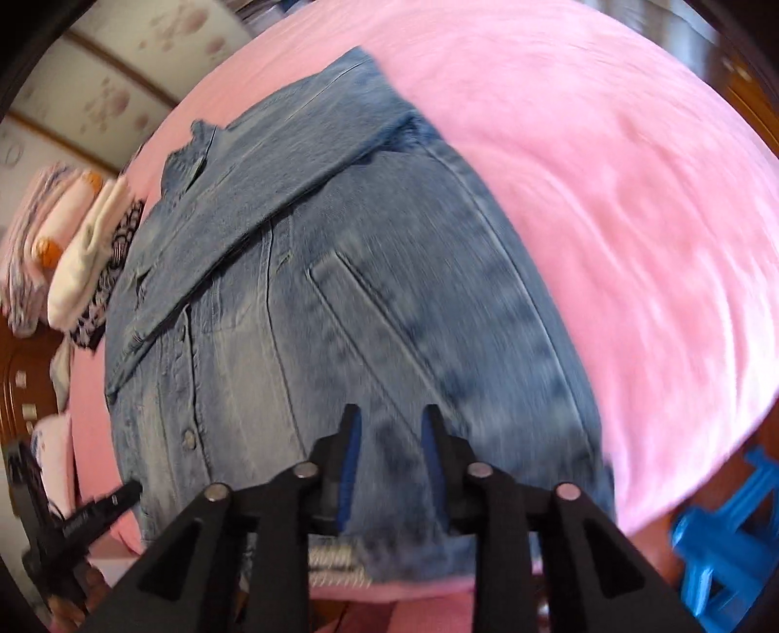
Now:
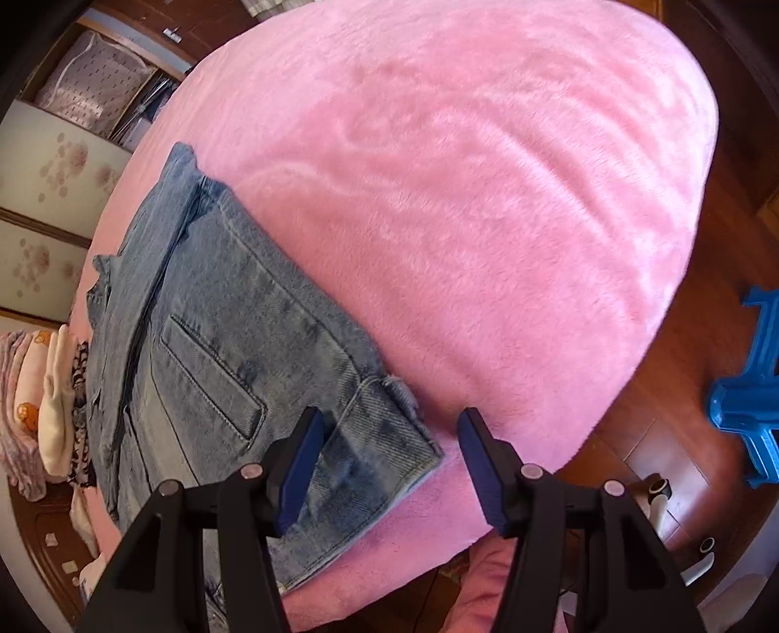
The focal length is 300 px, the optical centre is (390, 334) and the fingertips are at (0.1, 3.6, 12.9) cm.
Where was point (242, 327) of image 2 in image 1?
[472, 337]
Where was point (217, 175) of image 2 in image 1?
[429, 115]
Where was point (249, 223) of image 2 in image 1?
[505, 219]
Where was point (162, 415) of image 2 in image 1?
[269, 359]
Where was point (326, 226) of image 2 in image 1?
[599, 290]
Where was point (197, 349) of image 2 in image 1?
[379, 320]
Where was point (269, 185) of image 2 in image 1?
[527, 187]
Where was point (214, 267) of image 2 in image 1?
[433, 234]
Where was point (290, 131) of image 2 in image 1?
[553, 139]
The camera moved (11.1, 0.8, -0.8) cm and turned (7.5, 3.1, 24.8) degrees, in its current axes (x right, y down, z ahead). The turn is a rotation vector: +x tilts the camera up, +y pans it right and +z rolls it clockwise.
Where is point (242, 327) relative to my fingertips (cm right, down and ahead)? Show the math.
In image 1: (472, 337)
Lens distortion: small
Without the rotation = (472, 337) rotated by (-7.5, -3.1, -24.8) degrees = (458, 344)
Parallax in x = 458 − 242 = 216 px
Pixels from centre = 458 − 390 = 68 px
Depth = (focal length × move right − pixels from centre × move ahead) / parallax = (300 × 11.1 − 68 × (-0.8)) / 216 = (3330 − (-54.4)) / 216 = 3384.4 / 216 = 15.7 cm
Right of the camera ≈ -8.5 cm
Down from the camera ≈ -0.4 cm
From the fingertips = (right, down, depth) − fingertips = (-8.5, -0.4, 15.7) − (0.1, 3.6, 12.9) = (-8.6, -4.0, 2.8) cm
Is that point where the fingertips would close? no
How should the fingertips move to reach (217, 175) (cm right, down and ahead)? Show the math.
In image 1: (429, 115)
Lens distortion: too large to triangulate
Depth ≈ 20.5 cm
Right of the camera ≈ -15.4 cm
Down from the camera ≈ -14.2 cm
From the fingertips = (right, down, depth) − fingertips = (-15.4, -14.2, 20.5) − (0.1, 3.6, 12.9) = (-15.5, -17.8, 7.6) cm
Is that point where the fingertips would close? no
